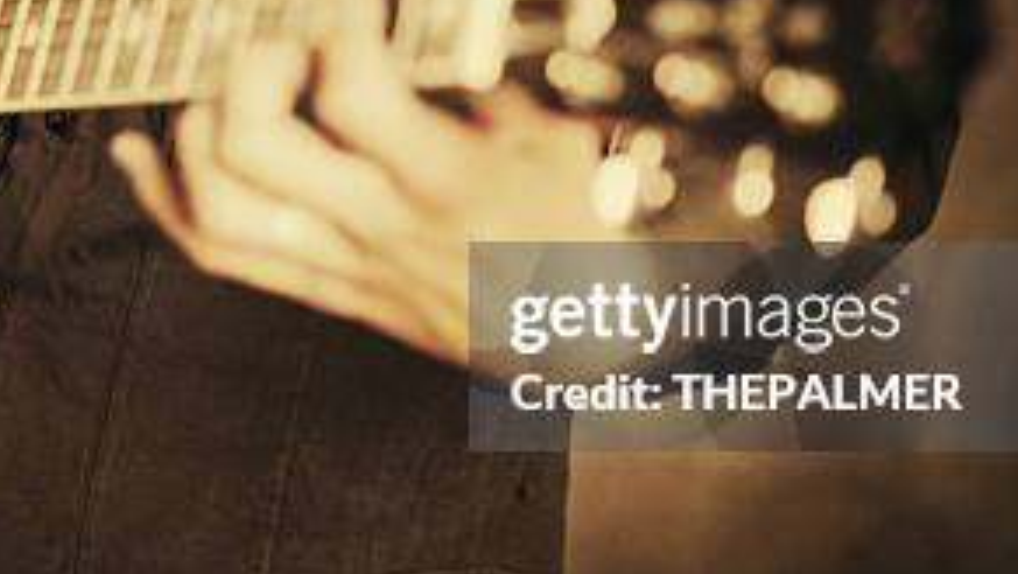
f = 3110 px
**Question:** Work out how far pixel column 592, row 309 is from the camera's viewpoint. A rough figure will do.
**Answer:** 972 millimetres, roughly.

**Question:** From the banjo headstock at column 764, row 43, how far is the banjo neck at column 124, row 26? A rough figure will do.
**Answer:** approx 217 millimetres

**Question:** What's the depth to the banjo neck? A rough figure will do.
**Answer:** The banjo neck sits about 1005 millimetres away.

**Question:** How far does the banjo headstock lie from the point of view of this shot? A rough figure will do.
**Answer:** It's about 903 millimetres away.

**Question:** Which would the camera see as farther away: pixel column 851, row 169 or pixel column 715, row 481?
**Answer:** The farther one is pixel column 715, row 481.

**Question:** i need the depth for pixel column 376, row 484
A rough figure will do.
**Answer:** Roughly 1100 millimetres from the viewpoint.

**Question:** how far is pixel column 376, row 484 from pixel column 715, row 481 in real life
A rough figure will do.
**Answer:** That's roughly 570 millimetres.

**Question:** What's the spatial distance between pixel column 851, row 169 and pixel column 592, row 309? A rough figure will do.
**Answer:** About 96 millimetres, straight-line.

